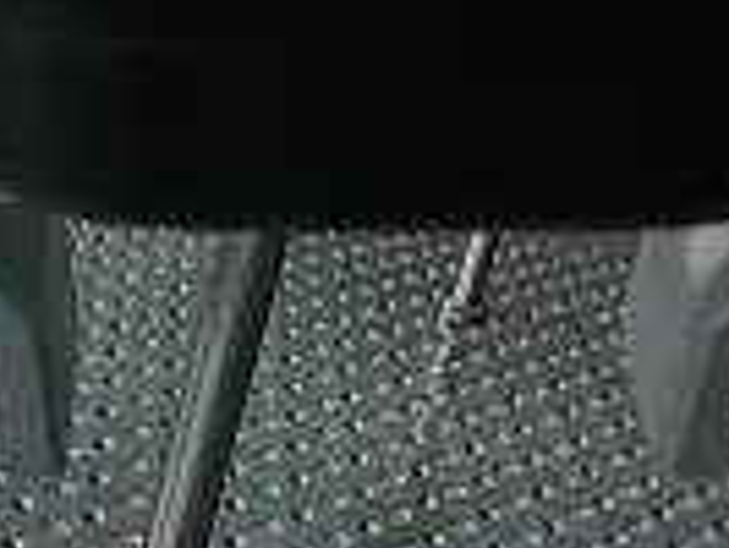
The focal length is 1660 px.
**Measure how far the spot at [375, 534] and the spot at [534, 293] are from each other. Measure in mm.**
220

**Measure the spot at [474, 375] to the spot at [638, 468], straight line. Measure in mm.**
69

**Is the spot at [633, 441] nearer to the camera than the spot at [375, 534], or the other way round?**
spot at [375, 534]

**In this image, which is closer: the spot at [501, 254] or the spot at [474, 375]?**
spot at [474, 375]

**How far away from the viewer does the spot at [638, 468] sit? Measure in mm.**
562

